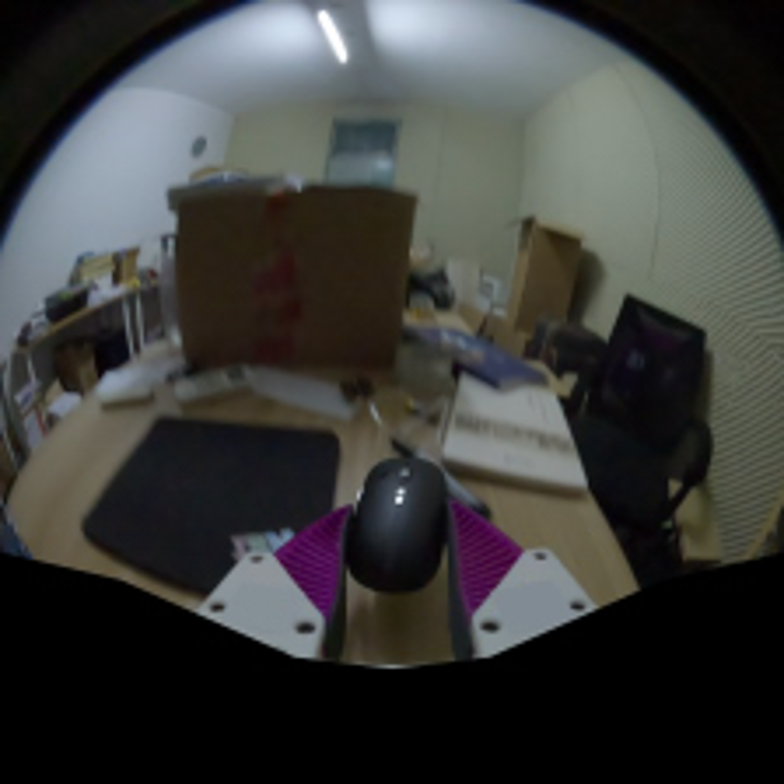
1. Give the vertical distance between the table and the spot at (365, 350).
0.033 m
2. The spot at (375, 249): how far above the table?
0.203 m
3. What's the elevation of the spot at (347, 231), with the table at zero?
0.230 m
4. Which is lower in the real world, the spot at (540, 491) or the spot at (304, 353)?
the spot at (540, 491)
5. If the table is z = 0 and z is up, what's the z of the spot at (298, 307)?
0.105 m
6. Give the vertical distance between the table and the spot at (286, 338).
0.052 m
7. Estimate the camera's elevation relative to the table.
0.211 m
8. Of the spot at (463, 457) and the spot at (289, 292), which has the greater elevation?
the spot at (289, 292)
